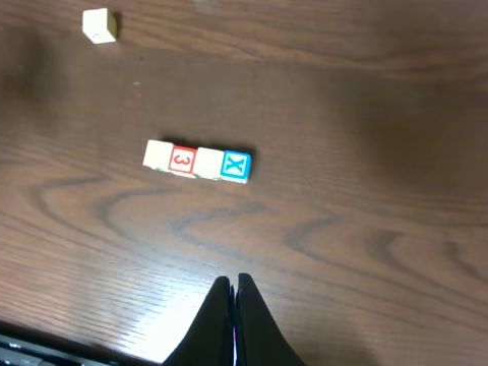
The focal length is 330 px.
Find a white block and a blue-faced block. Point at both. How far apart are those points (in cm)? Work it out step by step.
White block: at (99, 24), depth ~ 41.3 cm
Blue-faced block: at (236, 166), depth ~ 36.7 cm
Gap across the image ~ 24.9 cm
Depth gap = 41.3 - 36.7 = 4.6 cm
Straight-line distance = sqrt(gap across the image**2 + depth gap**2) = sqrt(24.9**2 + 4.6**2) = 25.3 cm
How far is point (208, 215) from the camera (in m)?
0.394
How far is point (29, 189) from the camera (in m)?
0.426
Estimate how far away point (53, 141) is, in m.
0.432
